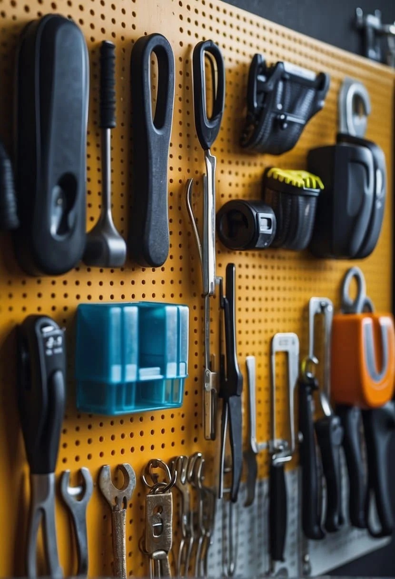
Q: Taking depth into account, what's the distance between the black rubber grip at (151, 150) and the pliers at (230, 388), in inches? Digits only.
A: 8.8
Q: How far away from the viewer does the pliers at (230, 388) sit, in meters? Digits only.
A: 0.954
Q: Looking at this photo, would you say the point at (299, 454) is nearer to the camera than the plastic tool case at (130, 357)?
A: no
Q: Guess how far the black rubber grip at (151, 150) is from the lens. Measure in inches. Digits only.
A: 34.6
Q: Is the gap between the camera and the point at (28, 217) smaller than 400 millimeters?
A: no
